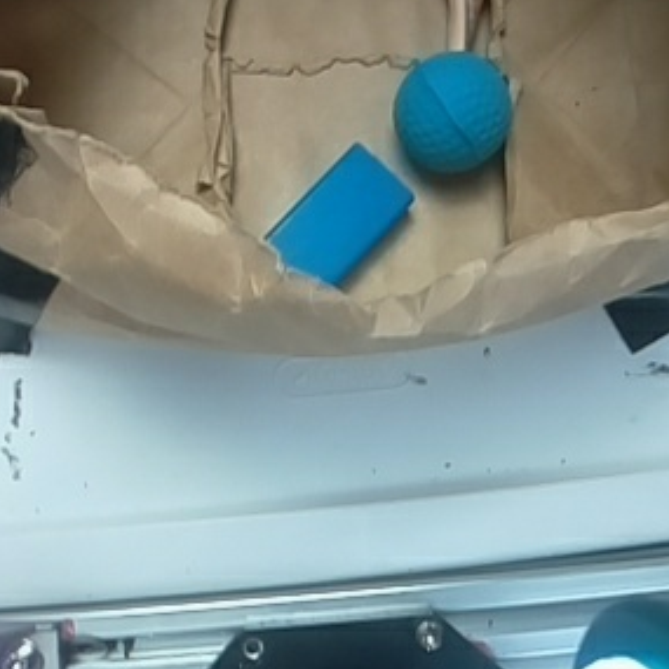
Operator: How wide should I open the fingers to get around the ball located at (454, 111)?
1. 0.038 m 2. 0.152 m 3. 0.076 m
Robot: 1
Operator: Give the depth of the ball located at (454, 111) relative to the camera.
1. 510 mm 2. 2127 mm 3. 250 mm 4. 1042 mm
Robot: 3
